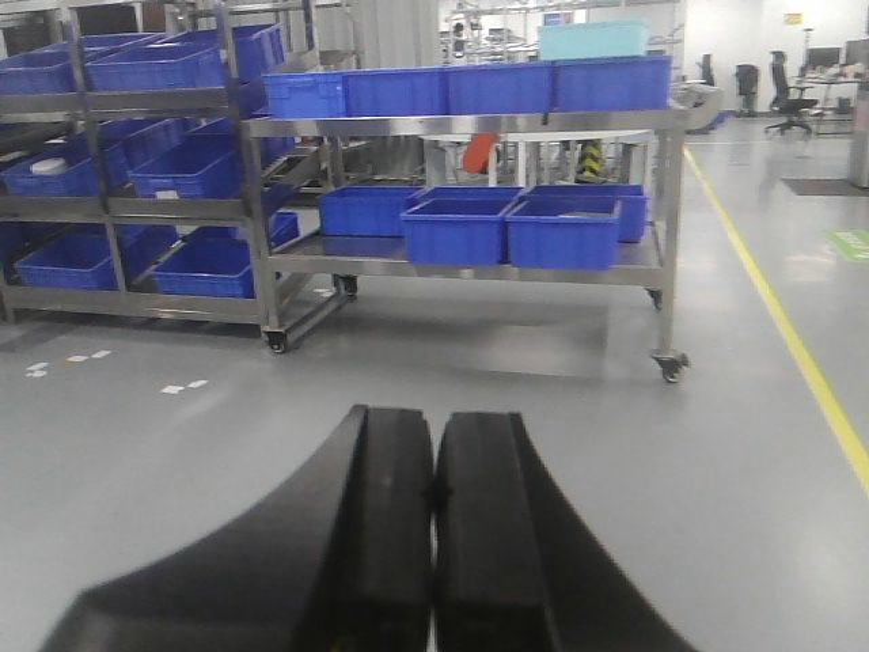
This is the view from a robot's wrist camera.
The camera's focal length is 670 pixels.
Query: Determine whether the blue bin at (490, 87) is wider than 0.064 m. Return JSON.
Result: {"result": true}
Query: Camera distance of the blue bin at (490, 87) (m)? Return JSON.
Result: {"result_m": 2.077}
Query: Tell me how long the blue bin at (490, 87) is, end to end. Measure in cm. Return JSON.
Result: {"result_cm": 31.3}
